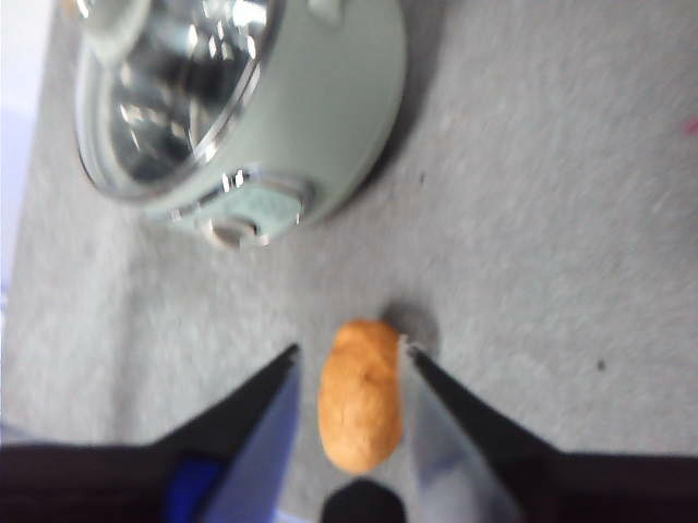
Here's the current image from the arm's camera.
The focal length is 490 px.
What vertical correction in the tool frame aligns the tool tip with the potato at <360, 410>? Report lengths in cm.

11.8 centimeters down

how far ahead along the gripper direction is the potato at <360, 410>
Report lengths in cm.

13.7 centimeters

